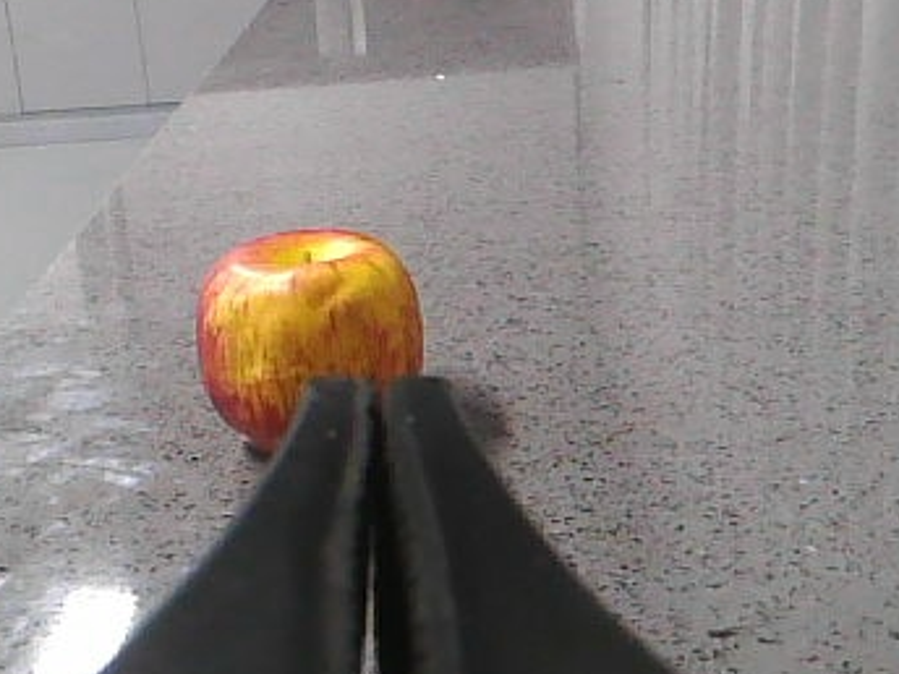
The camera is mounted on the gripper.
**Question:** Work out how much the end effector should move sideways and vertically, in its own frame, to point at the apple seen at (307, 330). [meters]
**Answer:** Left: 0.018 meters, down: 0.117 meters

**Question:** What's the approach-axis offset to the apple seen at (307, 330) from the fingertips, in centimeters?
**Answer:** Approx. 23.7 centimeters

